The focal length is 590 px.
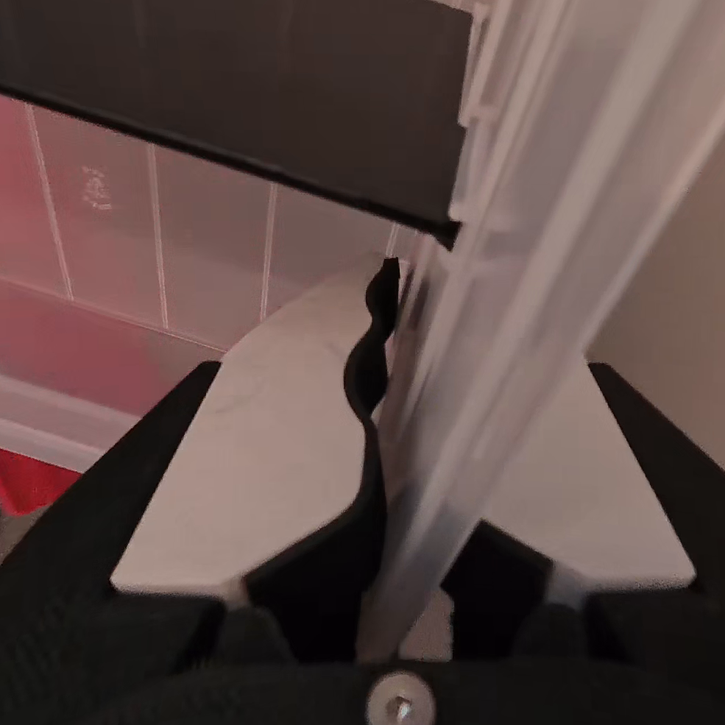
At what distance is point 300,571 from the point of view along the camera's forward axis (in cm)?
7.1

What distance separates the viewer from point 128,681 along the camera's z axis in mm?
62

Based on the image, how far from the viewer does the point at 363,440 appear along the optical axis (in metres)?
0.083

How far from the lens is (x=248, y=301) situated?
0.196m

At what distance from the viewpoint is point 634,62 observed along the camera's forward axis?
1.46 inches

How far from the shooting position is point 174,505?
77 millimetres

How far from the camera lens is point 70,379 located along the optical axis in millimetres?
209

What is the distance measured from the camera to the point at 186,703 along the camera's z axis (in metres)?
0.056

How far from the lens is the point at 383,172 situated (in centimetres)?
8.0

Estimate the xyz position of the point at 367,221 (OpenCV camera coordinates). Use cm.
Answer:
(0.3, -5.0, 19.9)
